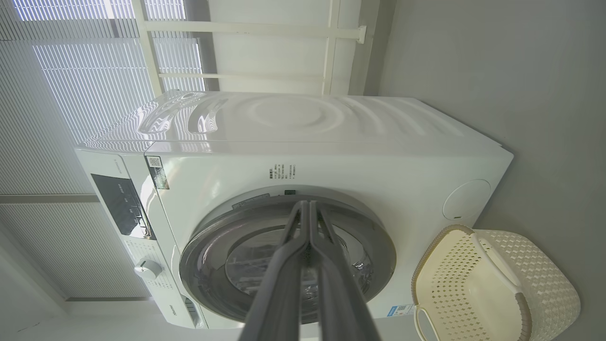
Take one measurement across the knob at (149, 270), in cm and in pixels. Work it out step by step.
Real span ≈ 5.4 cm
Edges: (138, 262), (156, 276)
Apparent span = √((156 - 138)² + (276 - 262)²) = 23 px
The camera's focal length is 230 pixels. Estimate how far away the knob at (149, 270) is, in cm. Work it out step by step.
Distance from the camera = focal length · real span / apparent span = 230 · 5.4 / 23 = 54.0 cm
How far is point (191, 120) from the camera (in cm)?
52.1
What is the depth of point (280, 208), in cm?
41.0
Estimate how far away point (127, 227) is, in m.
0.494
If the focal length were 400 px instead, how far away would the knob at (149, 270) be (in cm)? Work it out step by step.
Distance from the camera = focal length · real span / apparent span = 400 · 5.4 / 23 = 93.9 cm
